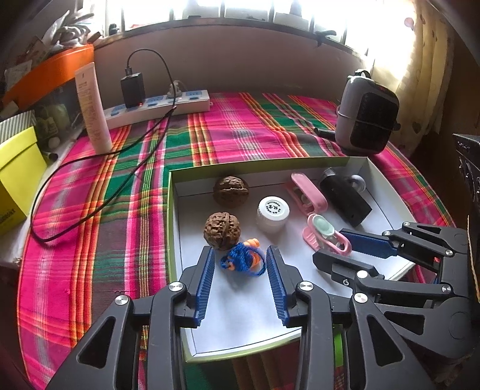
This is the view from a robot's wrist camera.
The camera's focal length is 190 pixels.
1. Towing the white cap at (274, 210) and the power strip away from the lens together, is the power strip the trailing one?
No
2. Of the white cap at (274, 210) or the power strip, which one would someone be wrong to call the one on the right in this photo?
The power strip
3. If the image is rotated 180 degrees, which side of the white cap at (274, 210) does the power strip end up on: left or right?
Right
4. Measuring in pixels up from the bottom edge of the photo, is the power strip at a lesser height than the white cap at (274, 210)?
No
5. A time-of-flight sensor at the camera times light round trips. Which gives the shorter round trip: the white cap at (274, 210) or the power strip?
The white cap
